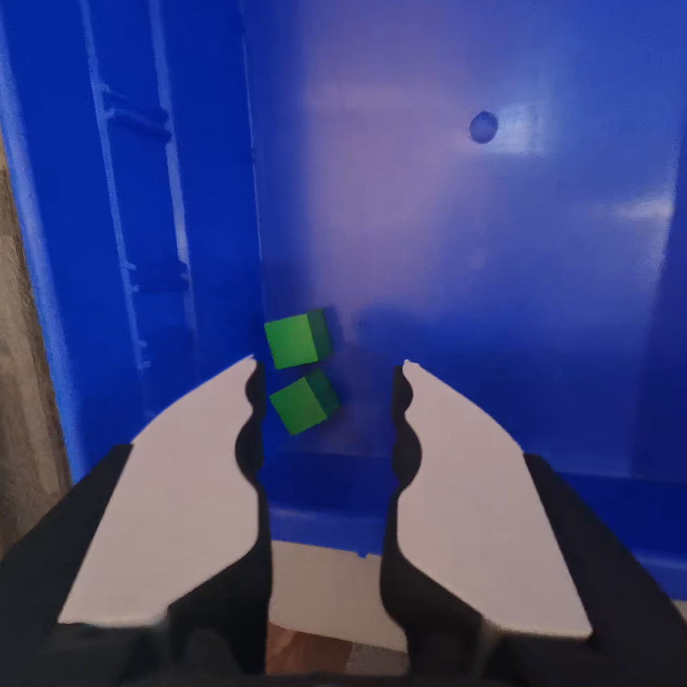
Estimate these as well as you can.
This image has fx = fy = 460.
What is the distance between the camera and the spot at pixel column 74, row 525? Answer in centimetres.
about 7.0 cm
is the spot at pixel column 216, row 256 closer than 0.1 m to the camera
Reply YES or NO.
NO
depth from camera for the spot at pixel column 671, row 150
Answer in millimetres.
about 161 mm
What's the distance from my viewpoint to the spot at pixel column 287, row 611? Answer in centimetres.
about 23.4 cm
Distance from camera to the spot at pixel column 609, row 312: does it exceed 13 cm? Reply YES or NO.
YES
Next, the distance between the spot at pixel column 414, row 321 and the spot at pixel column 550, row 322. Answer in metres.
about 0.051 m
